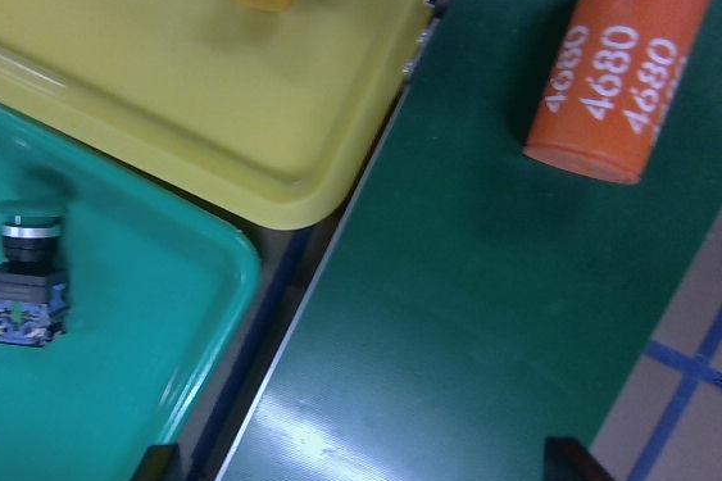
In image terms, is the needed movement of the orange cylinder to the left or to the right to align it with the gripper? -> Left
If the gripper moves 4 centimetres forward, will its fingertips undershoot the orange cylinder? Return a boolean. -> True
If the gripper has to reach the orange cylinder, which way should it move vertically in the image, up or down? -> Up
